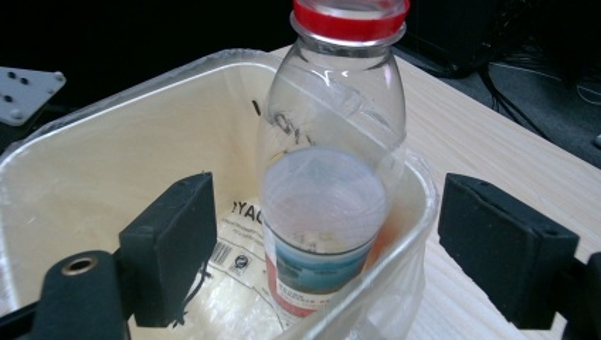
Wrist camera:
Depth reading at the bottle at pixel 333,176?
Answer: approx. 107mm
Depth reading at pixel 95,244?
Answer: approx. 194mm
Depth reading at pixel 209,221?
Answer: approx. 90mm
